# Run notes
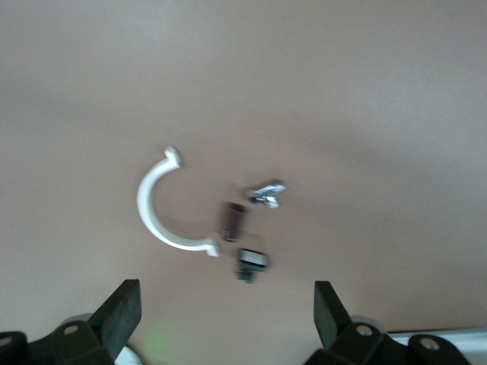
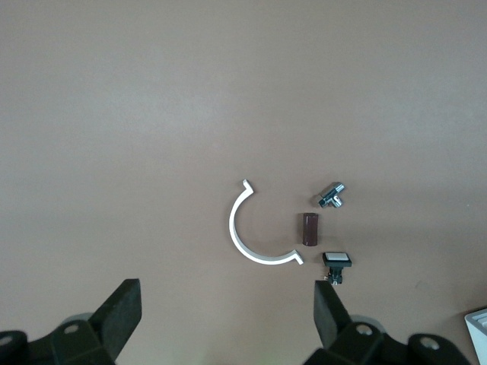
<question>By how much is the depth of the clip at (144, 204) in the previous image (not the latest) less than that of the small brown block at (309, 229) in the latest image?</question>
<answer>8.4 cm</answer>
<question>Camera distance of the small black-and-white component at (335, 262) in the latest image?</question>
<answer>Around 56.8 cm</answer>
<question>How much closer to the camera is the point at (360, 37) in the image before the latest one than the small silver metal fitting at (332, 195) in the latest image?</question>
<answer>15.4 cm</answer>
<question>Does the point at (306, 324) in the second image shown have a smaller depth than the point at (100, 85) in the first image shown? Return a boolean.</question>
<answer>False</answer>
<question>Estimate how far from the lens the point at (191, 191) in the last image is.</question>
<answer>Around 59.4 cm</answer>
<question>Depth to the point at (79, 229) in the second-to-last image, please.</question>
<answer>Around 52.6 cm</answer>
